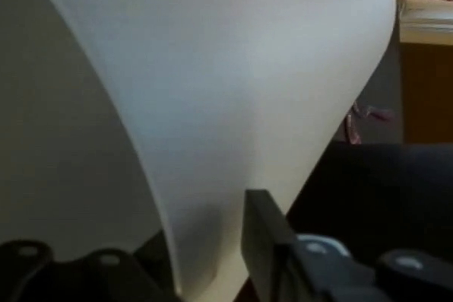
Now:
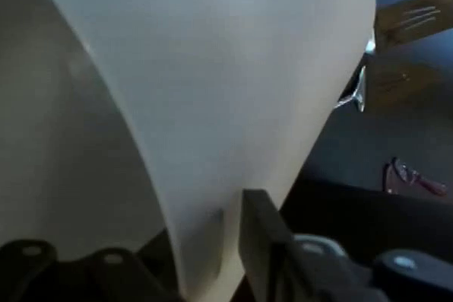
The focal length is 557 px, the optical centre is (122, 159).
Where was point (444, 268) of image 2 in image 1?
on the gripper
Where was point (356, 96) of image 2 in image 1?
hidden
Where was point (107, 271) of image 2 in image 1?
on the gripper
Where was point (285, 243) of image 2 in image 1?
on the gripper
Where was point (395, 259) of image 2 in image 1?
on the gripper
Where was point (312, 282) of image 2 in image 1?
on the gripper
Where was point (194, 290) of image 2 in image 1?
on the gripper
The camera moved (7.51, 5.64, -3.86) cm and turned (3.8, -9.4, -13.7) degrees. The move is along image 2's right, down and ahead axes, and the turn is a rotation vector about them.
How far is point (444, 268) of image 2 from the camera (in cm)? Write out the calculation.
Same point in image 1: it moves with the camera, so can't triangulate
Depth by eye ≈ 11.7 cm
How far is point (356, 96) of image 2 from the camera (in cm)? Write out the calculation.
Same point in image 1: hidden, so can't triangulate
Depth by eye ≈ 63.4 cm
